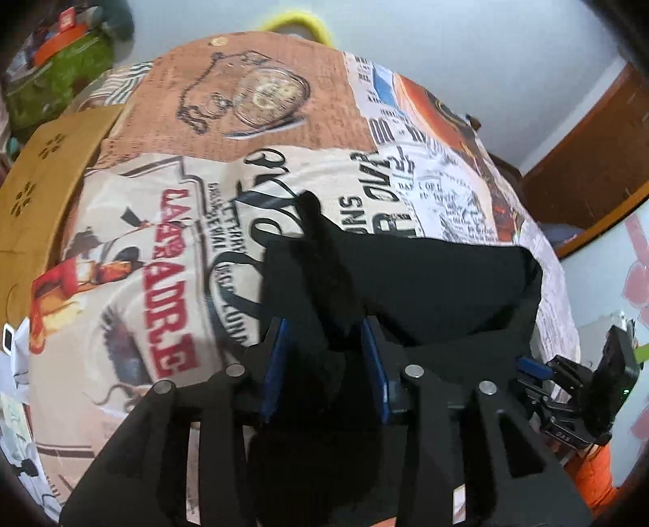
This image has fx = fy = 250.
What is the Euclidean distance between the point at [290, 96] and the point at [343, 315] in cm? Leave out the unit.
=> 35.3
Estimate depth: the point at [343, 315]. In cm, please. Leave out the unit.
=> 15.5
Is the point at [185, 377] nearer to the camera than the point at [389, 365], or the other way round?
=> point at [389, 365]
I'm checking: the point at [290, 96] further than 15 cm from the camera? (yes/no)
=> yes
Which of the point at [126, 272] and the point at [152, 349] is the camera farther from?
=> point at [126, 272]
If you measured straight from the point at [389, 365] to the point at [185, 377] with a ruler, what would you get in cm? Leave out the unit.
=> 14.2
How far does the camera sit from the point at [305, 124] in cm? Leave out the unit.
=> 32.2
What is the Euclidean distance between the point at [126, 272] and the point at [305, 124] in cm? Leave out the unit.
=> 29.9
